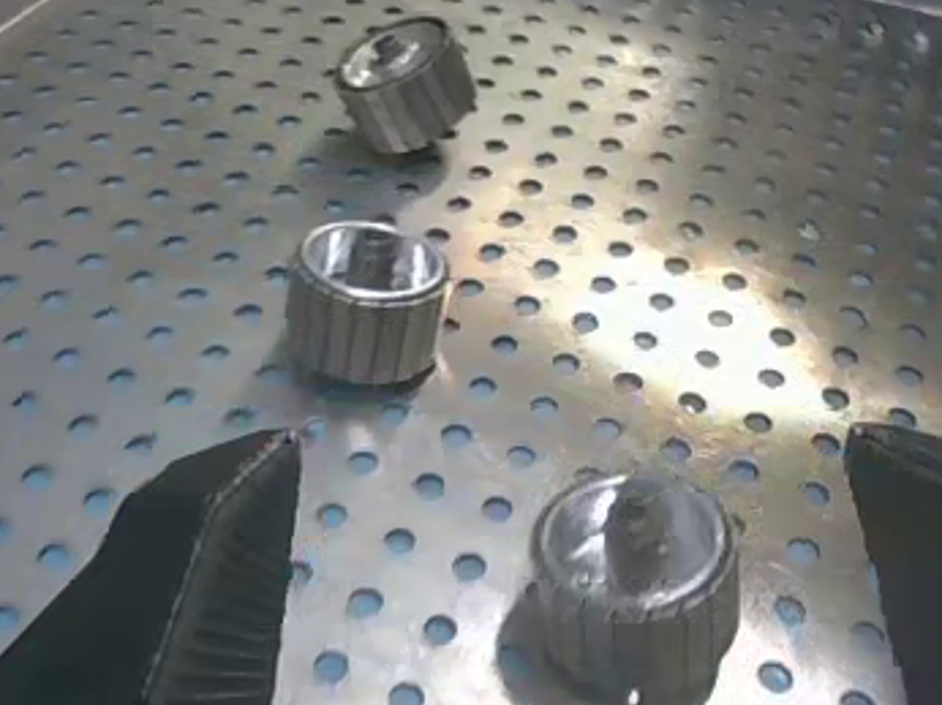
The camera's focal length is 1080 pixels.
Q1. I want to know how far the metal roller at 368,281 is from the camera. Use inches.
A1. 9.0 in

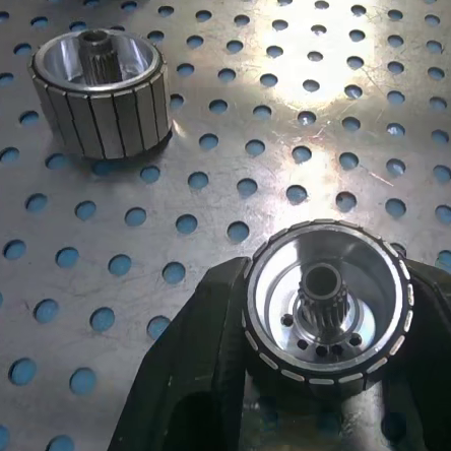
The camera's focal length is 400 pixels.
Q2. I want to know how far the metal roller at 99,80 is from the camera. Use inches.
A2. 4.3 in

